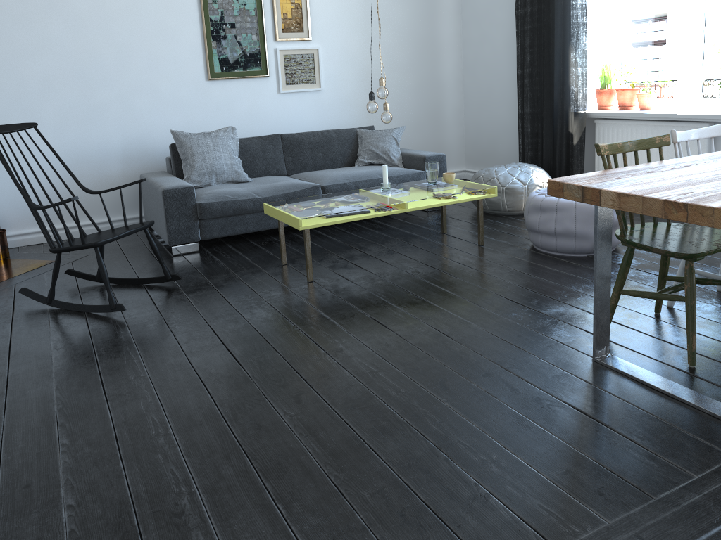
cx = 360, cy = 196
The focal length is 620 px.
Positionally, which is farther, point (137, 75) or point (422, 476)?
point (137, 75)

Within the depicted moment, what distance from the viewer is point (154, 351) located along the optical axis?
109 inches

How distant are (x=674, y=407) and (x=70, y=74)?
4.69 m

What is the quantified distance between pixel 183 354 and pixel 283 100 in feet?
11.2

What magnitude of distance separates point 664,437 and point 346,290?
1833mm

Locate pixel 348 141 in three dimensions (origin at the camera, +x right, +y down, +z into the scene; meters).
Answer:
(-0.11, -0.50, 5.67)

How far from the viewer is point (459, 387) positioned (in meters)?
2.29

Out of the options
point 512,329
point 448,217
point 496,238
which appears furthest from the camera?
point 448,217

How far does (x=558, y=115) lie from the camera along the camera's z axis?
531 centimetres

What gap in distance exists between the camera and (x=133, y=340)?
2.90m

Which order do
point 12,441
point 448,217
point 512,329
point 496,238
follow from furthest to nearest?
point 448,217
point 496,238
point 512,329
point 12,441

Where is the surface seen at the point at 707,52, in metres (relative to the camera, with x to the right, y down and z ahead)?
(2.65, -1.10, 4.74)

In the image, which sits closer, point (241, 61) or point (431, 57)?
point (241, 61)

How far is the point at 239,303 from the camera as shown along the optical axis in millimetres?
3315

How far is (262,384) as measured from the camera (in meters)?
2.39

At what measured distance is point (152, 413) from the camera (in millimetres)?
2231

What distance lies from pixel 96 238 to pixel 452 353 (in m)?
2.05

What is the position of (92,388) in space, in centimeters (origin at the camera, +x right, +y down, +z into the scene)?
(-106, 76, 245)

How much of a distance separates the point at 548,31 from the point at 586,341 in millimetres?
3437

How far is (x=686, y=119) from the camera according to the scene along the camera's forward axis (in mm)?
4418

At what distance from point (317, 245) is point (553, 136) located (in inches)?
95.2

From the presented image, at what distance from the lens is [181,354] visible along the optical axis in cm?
272

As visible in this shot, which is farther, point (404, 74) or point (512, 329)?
point (404, 74)
